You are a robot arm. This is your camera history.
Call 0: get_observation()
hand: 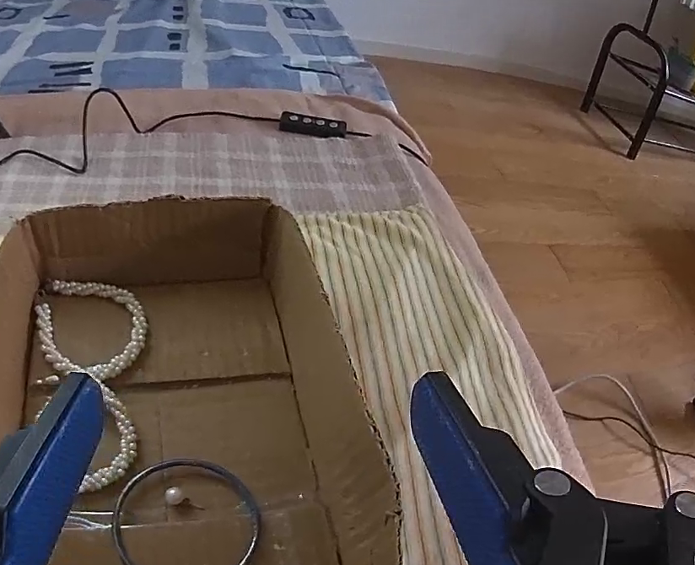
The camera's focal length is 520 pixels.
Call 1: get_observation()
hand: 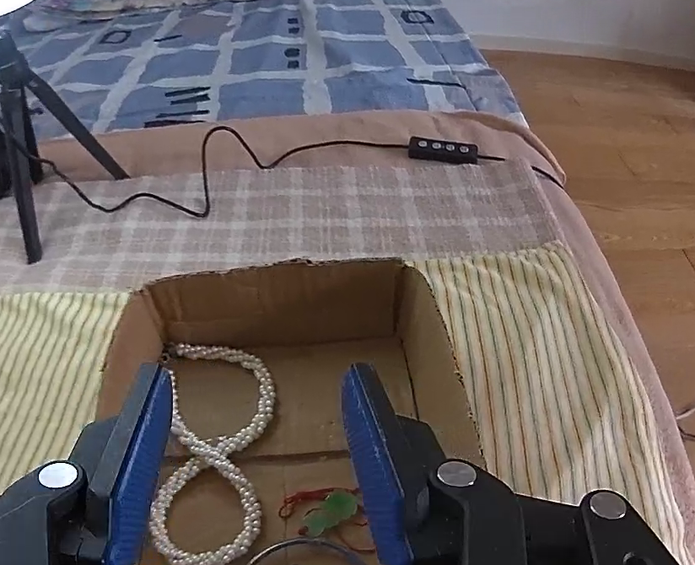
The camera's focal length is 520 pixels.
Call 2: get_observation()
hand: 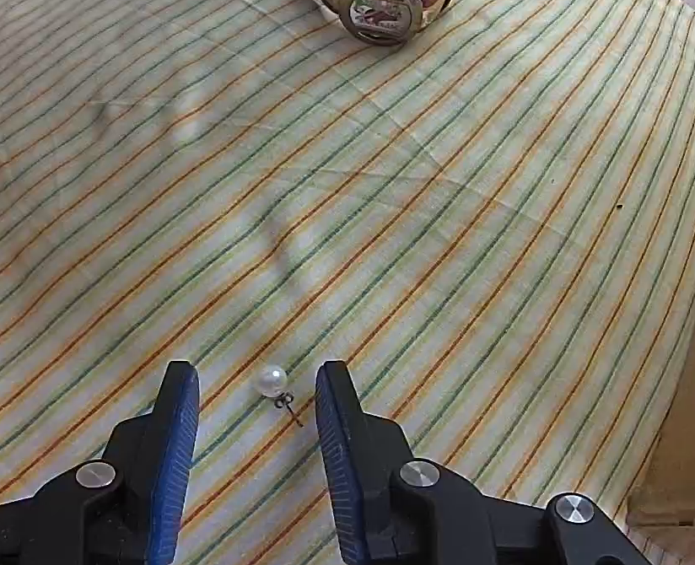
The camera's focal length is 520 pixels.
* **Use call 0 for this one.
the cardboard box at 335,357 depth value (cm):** 24.7
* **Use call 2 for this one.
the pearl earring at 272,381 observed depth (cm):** 12.8
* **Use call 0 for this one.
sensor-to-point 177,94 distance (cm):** 52.9
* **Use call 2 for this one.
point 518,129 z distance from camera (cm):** 17.6
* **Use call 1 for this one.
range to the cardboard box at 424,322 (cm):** 28.5
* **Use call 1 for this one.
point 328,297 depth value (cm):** 30.8
